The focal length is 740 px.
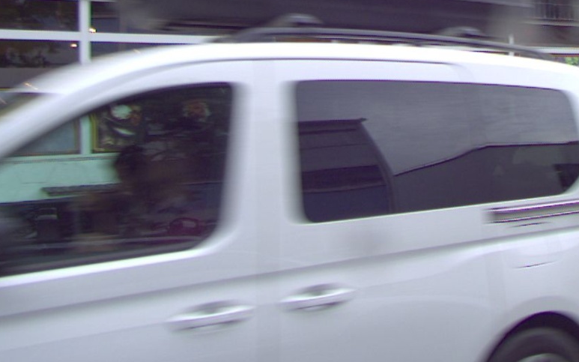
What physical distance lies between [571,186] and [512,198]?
343mm

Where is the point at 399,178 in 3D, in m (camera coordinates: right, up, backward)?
(0.41, 0.01, -2.70)

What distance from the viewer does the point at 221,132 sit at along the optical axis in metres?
2.59

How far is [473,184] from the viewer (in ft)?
9.46

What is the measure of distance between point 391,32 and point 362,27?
1.60 feet

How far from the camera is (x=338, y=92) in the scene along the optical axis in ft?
8.93

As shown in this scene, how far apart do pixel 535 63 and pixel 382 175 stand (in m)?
0.98

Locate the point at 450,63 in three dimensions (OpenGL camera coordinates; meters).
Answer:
(0.66, 0.46, -2.93)

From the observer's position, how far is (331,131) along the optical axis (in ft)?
9.92

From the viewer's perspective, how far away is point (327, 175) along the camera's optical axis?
2.88 m

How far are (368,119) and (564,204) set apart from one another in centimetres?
98

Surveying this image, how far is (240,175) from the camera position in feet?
11.6

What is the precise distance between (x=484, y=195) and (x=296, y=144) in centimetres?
77

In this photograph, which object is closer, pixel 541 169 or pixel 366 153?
pixel 366 153

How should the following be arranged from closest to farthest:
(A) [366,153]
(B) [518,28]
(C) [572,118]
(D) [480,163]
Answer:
(A) [366,153] → (D) [480,163] → (C) [572,118] → (B) [518,28]

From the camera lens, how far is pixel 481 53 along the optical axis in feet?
9.91

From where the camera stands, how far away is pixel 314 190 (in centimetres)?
305

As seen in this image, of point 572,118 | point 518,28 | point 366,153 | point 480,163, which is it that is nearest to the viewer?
point 366,153

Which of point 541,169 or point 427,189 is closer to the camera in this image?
point 427,189

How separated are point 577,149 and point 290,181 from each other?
1.22 meters

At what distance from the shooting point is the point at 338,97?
2811mm

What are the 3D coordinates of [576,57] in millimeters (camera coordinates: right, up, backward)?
(1329, 543, -3247)

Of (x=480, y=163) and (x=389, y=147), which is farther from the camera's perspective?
(x=480, y=163)
